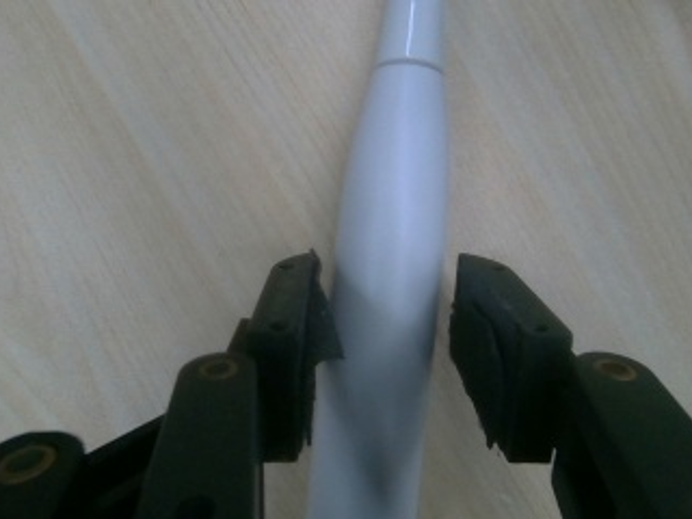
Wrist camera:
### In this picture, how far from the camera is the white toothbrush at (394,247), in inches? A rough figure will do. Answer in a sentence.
In this image, the depth of the white toothbrush at (394,247) is roughly 3 inches.

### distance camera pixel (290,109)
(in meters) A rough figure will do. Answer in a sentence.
Along the camera's viewing axis, pixel (290,109) is 0.12 meters out.

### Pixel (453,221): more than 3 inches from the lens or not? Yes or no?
Yes

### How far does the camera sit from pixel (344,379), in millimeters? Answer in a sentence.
From the viewpoint of this photo, pixel (344,379) is 90 millimeters away.

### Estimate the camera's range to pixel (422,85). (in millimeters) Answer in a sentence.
Pixel (422,85) has a depth from the camera of 90 millimeters.

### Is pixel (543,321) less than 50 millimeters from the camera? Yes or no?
No

